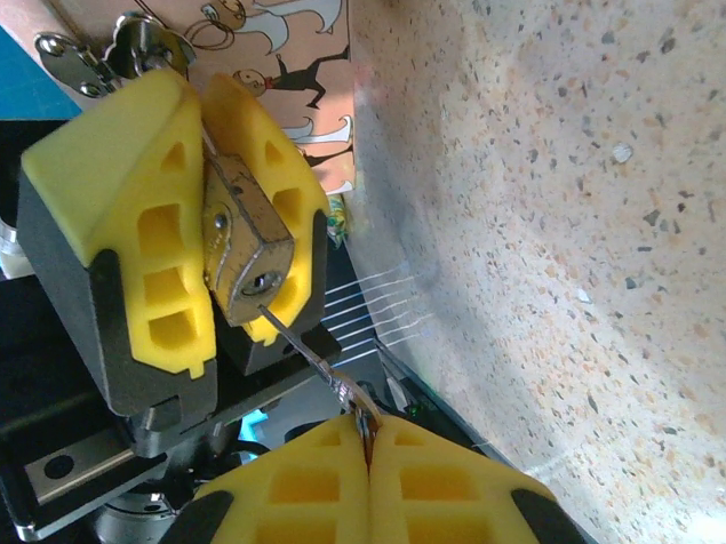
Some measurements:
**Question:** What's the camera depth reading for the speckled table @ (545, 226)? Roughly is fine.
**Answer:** Maybe 12 cm.

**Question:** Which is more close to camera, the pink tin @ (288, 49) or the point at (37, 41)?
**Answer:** The nearer one is the point at (37, 41).

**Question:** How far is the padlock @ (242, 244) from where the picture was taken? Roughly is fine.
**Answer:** Maybe 9 cm.

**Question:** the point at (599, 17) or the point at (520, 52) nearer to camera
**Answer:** The point at (599, 17) is nearer.

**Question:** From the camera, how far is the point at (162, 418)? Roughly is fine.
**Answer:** About 11 cm.

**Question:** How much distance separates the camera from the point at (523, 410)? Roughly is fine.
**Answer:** Depth: 18 cm.

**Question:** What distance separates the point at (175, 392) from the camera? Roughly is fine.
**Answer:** About 11 cm.

